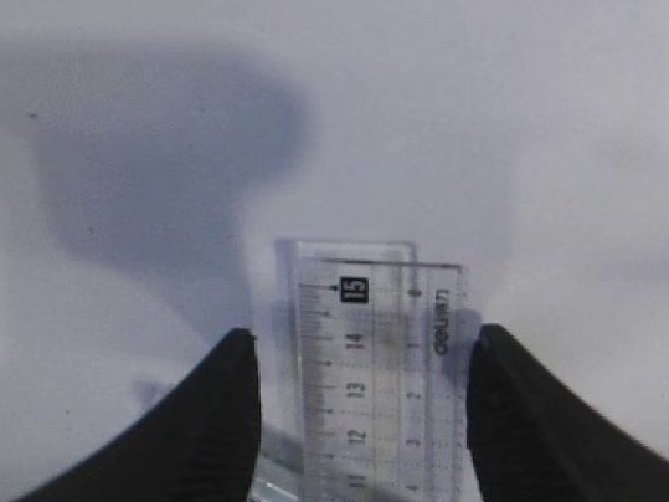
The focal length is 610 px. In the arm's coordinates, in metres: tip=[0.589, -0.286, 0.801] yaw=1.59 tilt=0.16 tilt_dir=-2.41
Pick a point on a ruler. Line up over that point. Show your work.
Ruler: pixel (382, 342)
Spot straight below the gripper: (359, 344)
Gap right in the image ≈ 0.005 m
Gap up in the image ≈ 0.003 m
Image right, in the arm's axes = (cos(yaw), sin(yaw)) = (cos(1.59), sin(1.59)) = (-0.019, 1.000)
Image up, in the arm's axes = (-sin(yaw), cos(yaw)) = (-1.000, -0.019)
Move = gap right × image right + gap up × image up = 0.005 × (-0.019, 1.000) + 0.003 × (-1.000, -0.019) = (-0.003, 0.005) m
Goal = tip + move = (0.589, -0.286) + (-0.003, 0.005) = (0.586, -0.281) m
Length of the move = √((-0.003)² + 0.005²) = 0.006 m
Lined up before moving (within 0.02 m)? 0.006 < 0.02, so yes
